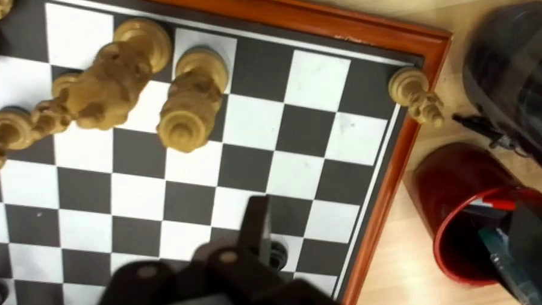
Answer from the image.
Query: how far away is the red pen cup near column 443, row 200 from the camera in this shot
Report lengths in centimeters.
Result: It's 31.1 centimeters away.
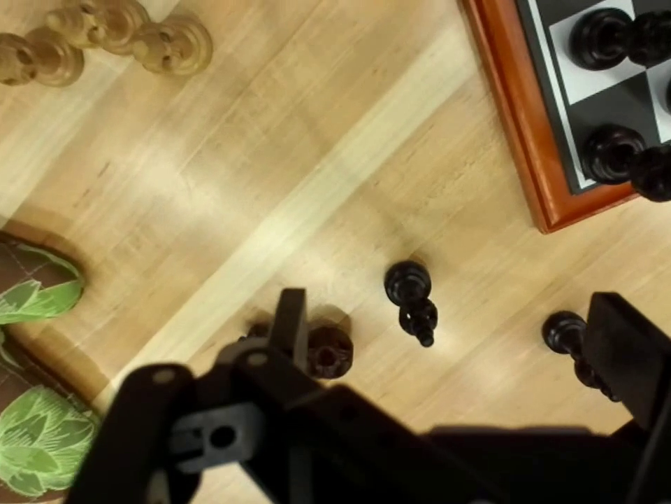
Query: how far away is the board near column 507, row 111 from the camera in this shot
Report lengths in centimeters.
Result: It's 26.2 centimeters away.
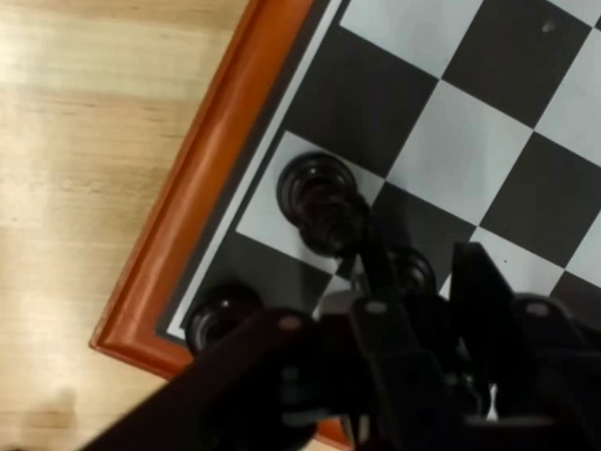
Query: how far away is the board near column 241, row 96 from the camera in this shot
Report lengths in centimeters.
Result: It's 20.2 centimeters away.
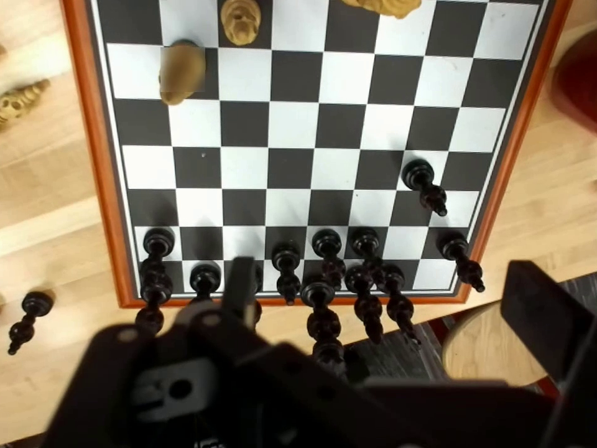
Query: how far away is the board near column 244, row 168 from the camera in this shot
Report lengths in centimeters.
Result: It's 39.1 centimeters away.
